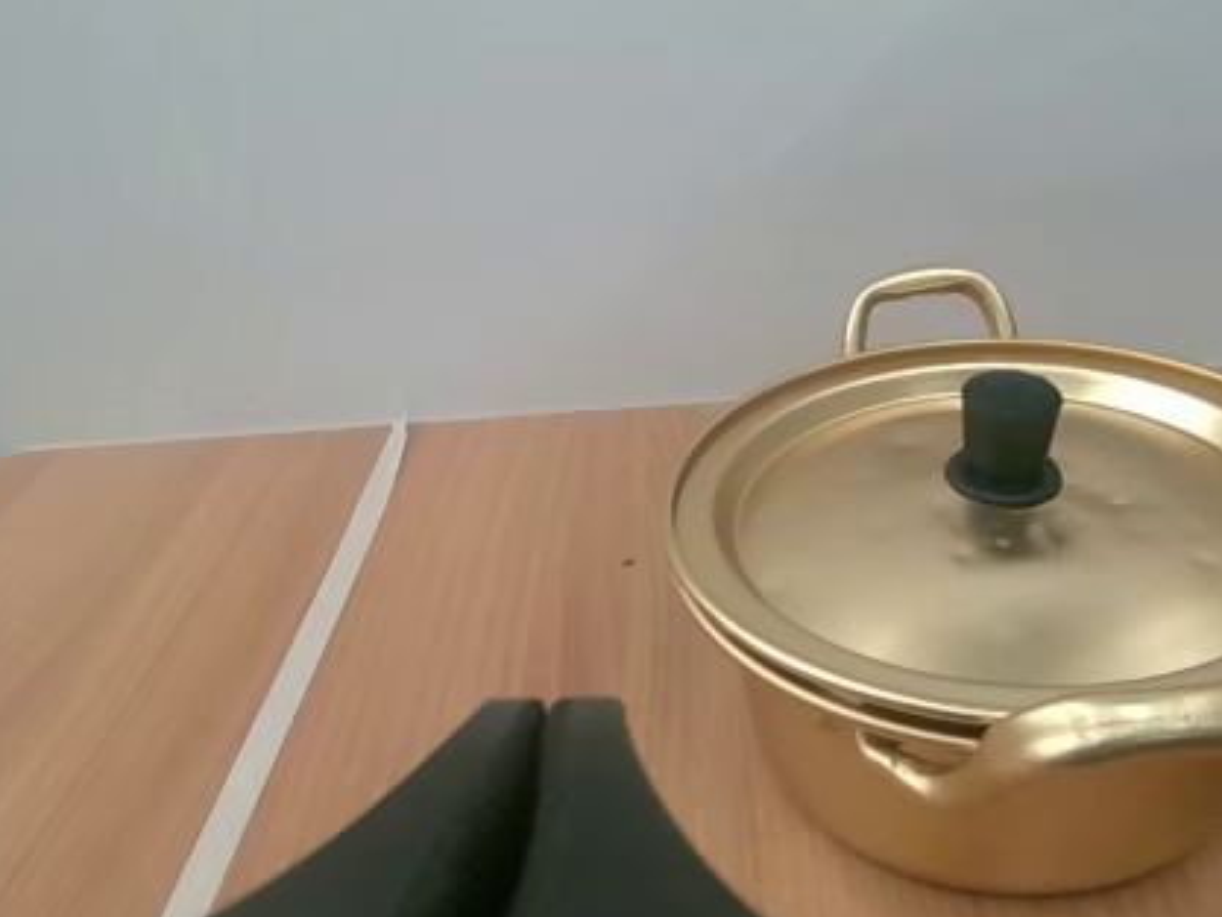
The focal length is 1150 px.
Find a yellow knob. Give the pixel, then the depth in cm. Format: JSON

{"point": null, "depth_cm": null}

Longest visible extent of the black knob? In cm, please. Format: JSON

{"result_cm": 3.2}

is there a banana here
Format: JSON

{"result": false}

